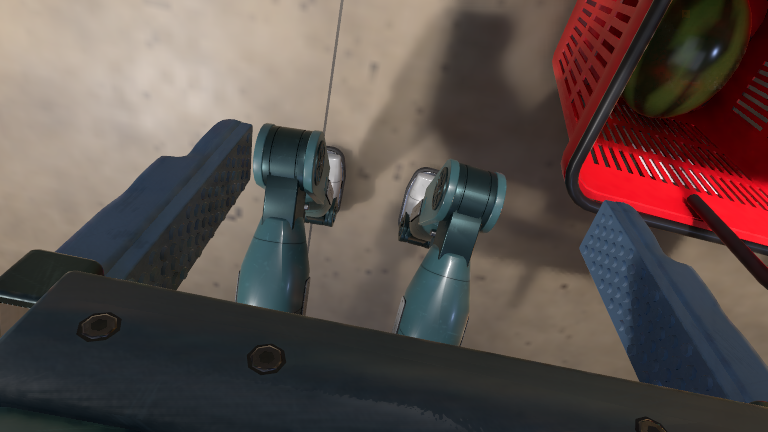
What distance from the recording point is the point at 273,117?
1149 millimetres

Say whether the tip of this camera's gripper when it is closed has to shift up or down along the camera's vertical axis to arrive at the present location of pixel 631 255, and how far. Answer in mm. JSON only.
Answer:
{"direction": "down", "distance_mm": 19}

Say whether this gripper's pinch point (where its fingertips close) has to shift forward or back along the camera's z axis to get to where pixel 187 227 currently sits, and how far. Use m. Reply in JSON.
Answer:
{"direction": "back", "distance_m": 0.045}

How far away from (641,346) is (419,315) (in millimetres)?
649

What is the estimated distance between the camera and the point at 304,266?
768 mm

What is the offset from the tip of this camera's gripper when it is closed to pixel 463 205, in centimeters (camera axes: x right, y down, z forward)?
(11.2, -0.8, 58.9)

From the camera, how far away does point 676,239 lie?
1247 millimetres

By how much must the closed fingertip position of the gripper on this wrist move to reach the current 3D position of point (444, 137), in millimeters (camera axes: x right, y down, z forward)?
(133, -181, 991)

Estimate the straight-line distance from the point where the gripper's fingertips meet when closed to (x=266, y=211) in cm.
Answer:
62.7

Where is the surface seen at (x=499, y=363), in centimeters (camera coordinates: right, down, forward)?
(1.6, 2.0, 6.6)

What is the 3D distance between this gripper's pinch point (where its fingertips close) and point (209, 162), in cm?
6.5

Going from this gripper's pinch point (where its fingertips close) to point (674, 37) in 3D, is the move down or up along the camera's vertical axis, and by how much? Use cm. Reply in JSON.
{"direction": "up", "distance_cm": 29.8}

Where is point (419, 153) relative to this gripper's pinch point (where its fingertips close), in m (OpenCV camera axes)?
(0.075, -0.146, 1.019)

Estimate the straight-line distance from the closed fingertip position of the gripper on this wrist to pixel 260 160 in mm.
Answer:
614

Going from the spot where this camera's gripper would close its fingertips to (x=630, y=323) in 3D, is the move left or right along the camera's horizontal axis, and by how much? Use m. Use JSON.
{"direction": "right", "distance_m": 0.051}

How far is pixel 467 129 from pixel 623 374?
1.01 meters

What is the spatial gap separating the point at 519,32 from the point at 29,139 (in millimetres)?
1248

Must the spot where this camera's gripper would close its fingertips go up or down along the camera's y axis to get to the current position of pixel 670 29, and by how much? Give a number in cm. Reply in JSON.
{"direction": "up", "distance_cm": 31.3}

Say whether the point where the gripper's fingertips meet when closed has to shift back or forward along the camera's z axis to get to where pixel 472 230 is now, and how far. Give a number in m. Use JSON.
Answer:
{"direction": "forward", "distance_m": 0.603}

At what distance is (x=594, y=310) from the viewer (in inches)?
55.08
